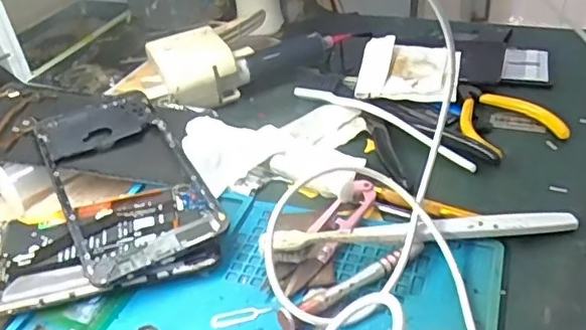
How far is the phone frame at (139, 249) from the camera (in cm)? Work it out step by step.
Endpoints: (97, 98), (166, 265)
Real size ≈ 12.2 cm
Size in the image = √((166 - 97)² + (265 - 98)²) = 181 px
Focal length ≈ 580 px
Distance = focal length × real size / size in the image = 580 × 12.2 / 181 = 39.1 cm
